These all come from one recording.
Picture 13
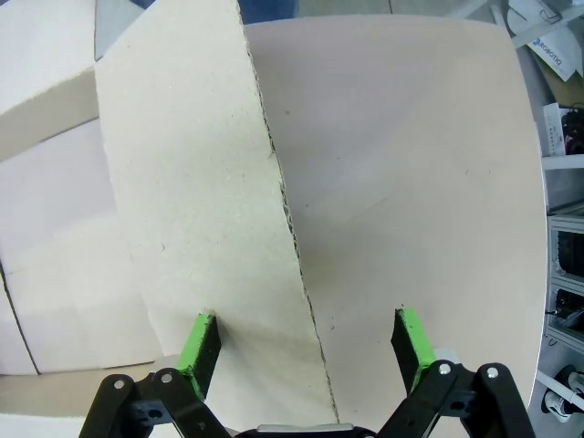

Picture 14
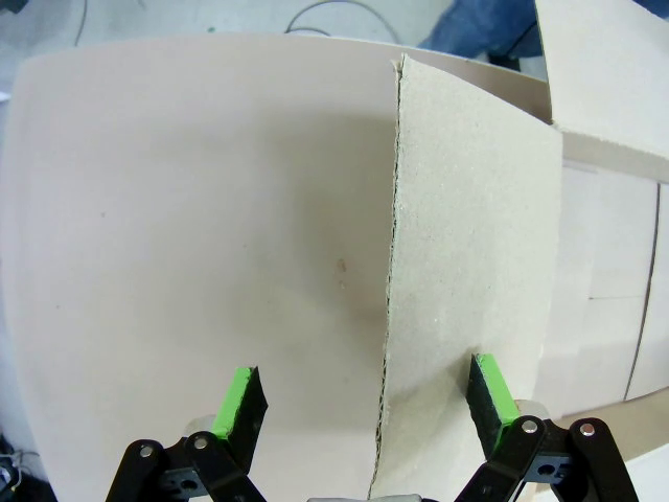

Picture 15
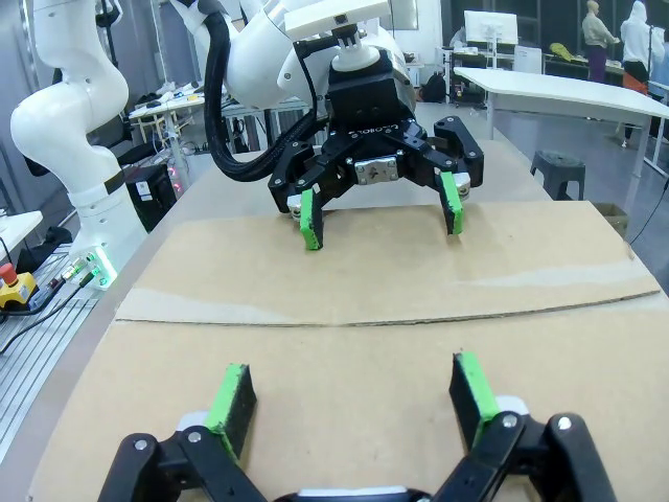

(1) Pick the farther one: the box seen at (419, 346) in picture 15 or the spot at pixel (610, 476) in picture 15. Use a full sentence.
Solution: Looking at the box seen at (419, 346) in picture 15 and the spot at pixel (610, 476) in picture 15, the one further back is the box seen at (419, 346) in picture 15.
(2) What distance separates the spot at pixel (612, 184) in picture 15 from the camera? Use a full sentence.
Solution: The depth of the spot at pixel (612, 184) in picture 15 is 93.4 in.
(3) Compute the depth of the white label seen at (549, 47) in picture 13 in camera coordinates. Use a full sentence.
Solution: The depth at the white label seen at (549, 47) in picture 13 is 39.0 in.
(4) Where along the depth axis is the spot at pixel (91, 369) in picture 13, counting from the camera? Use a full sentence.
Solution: Judging by eye, the spot at pixel (91, 369) in picture 13 is 11.3 in from the camera.
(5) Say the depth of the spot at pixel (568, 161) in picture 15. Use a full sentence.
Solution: The depth of the spot at pixel (568, 161) in picture 15 is 68.4 in.
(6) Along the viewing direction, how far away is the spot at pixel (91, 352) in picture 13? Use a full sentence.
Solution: From the lens, the spot at pixel (91, 352) in picture 13 is about 11.2 in away.
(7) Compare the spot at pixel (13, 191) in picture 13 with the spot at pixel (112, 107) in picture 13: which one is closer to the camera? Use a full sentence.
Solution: Comparing the spot at pixel (13, 191) in picture 13 and the spot at pixel (112, 107) in picture 13, the smaller distance from the camera belongs to the spot at pixel (112, 107) in picture 13.
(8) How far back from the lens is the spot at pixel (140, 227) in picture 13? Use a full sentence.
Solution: The z-distance from the camera to the spot at pixel (140, 227) in picture 13 is 6.2 in.
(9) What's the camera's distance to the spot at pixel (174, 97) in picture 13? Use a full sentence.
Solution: Seen from the camera, the spot at pixel (174, 97) in picture 13 lies at a depth of 5.1 in.
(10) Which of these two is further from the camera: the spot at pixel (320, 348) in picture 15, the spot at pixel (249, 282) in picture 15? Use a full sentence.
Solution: Between the spot at pixel (320, 348) in picture 15 and the spot at pixel (249, 282) in picture 15, the object deeper in the scene is the spot at pixel (249, 282) in picture 15.
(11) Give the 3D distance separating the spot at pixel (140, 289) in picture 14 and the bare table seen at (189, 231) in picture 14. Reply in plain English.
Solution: Straight-line distance, the spot at pixel (140, 289) in picture 14 to the bare table seen at (189, 231) in picture 14: 2.5 in.
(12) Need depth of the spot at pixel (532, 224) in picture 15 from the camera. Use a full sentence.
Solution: Looking through the camera, the spot at pixel (532, 224) in picture 15 is about 9.6 in away.
